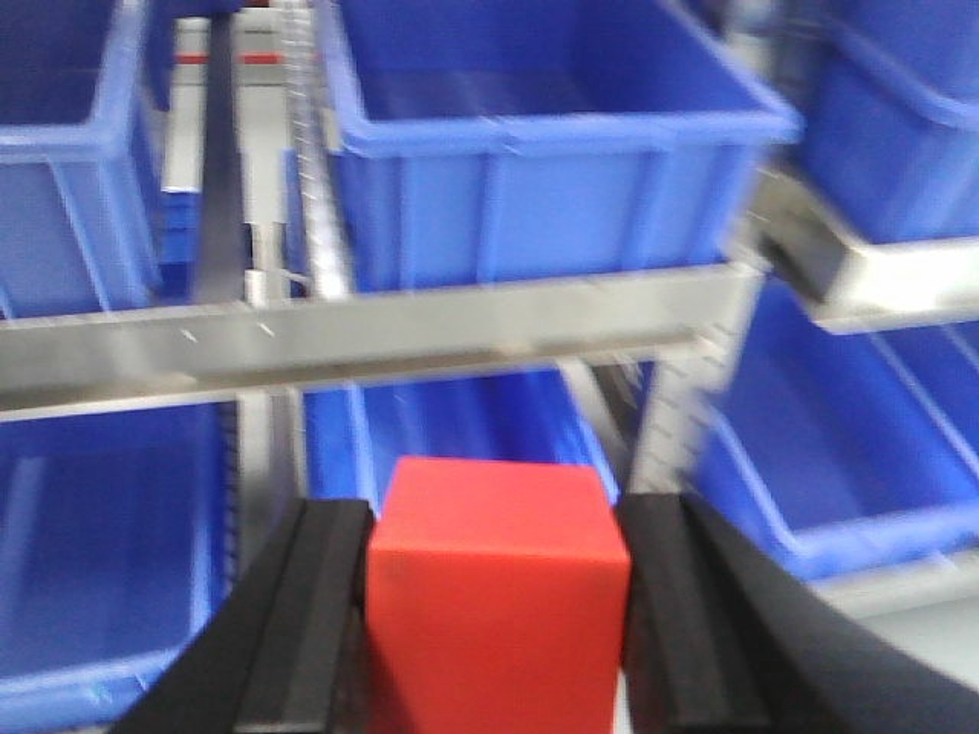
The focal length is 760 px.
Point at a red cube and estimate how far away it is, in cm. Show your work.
Location: (497, 561)
Opposite edges: (367, 596), (626, 596)
Size in pixels = 626 - 367 = 259 px
Actual size ≈ 3.1 cm
Distance = focal length · actual size / size in pixels = 760 · 3.1 / 259 = 9.1 cm
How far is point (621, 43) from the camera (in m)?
0.88
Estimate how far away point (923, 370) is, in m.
1.11
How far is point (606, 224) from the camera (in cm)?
65.5
